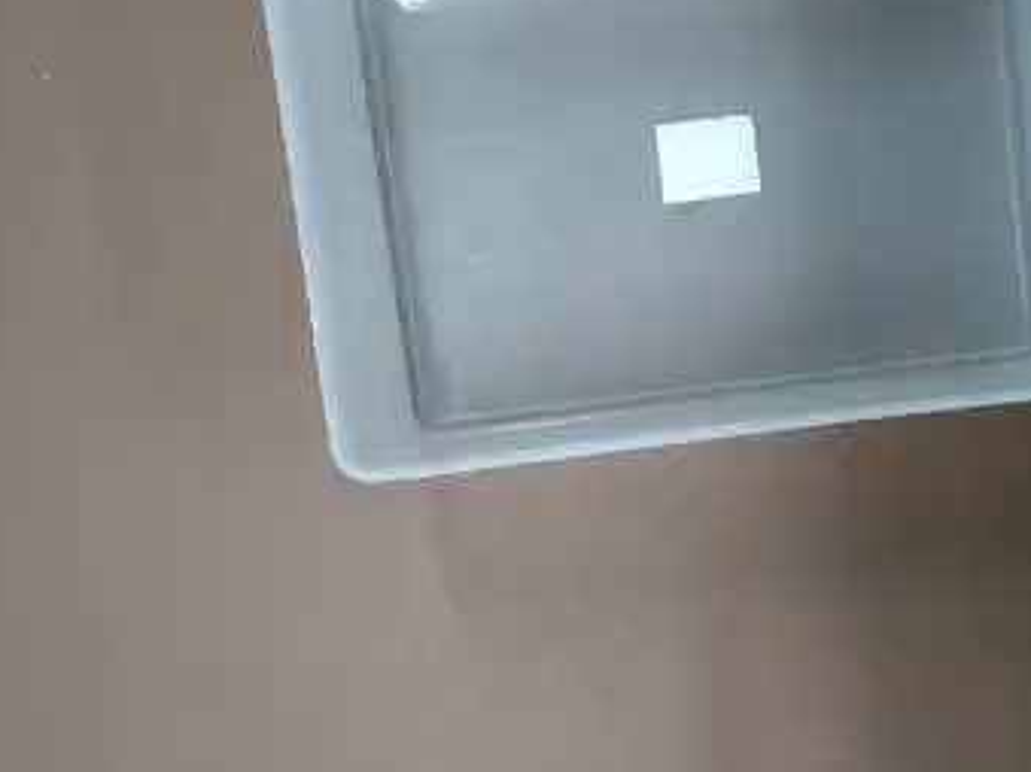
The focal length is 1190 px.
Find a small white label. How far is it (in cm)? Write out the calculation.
Position in the image: (707, 156)
Edge pixels: (661, 164), (755, 155)
Span in the image = √((755 − 661)² + (164 − 155)²) = 94 px
Physical span ≈ 4.4 cm
Distance from the camera = focal length × physical span / span in the image = 1190 × 4.4 / 94 = 55.7 cm
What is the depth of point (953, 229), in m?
0.557
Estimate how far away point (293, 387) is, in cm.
56.4
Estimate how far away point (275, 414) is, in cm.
56.5
